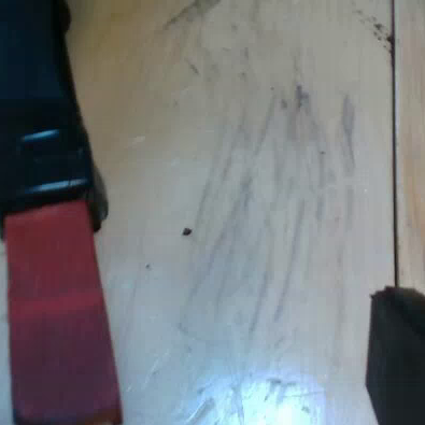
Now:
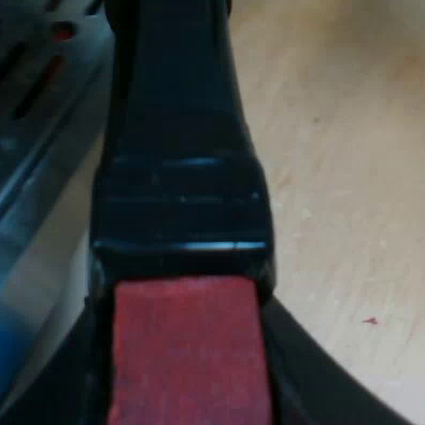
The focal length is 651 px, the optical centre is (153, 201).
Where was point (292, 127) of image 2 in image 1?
hidden
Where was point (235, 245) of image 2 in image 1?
moved
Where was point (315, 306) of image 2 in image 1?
hidden
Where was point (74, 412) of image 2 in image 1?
on the gripper
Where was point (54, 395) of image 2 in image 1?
on the gripper
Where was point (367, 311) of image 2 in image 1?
hidden
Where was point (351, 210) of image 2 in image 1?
hidden
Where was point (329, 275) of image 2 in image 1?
hidden
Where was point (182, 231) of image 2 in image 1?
moved
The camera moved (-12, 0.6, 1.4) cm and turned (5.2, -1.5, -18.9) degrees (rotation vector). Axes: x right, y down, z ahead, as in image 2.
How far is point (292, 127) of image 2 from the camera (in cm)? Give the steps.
In image 1: hidden, so can't triangulate
Estimated depth ≈ 31.5 cm
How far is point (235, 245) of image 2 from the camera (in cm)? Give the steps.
In image 1: it moved, so can't triangulate
Estimated depth ≈ 9.0 cm
